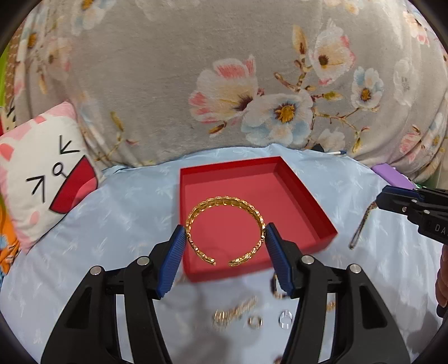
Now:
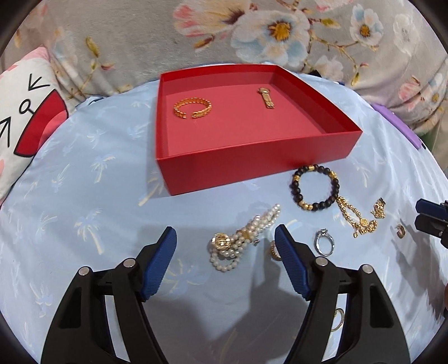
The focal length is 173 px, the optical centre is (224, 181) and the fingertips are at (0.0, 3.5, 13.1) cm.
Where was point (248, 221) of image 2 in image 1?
[237, 304]
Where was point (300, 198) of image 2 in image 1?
[275, 290]
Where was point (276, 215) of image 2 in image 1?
[255, 302]
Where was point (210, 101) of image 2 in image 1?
[223, 201]
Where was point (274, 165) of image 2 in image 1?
[265, 263]
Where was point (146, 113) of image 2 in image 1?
[169, 204]
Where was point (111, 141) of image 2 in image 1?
[142, 228]
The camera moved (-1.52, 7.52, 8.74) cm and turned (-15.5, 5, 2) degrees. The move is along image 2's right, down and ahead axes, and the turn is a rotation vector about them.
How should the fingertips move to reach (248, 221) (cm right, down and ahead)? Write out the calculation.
Same point in image 1: (237, 304)
Lens distortion: too large to triangulate
Estimated depth ≈ 14.1 cm
Right of the camera = (x - centre x) · depth / focal length = (248 - 224) · 14.1 / 173 = 2.0 cm
Down from the camera = (y - centre y) · depth / focal length = (221 - 181) · 14.1 / 173 = 3.3 cm
From the fingertips = (right, down, depth) - fingertips = (2.0, 3.3, 14.1) - (0.0, 3.5, 13.1) = (2.0, -0.2, 1.0) cm
Between the fingers? maybe
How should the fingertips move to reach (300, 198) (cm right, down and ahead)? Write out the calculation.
Same point in image 1: (275, 290)
Lens distortion: too large to triangulate
Estimated depth ≈ 15.1 cm
Right of the camera ≈ 7.2 cm
Down from the camera ≈ 1.6 cm
From the fingertips = (right, down, depth) - fingertips = (7.2, 1.6, 15.1) - (0.0, 3.5, 13.1) = (7.2, -1.9, 2.0) cm
Between the fingers? no
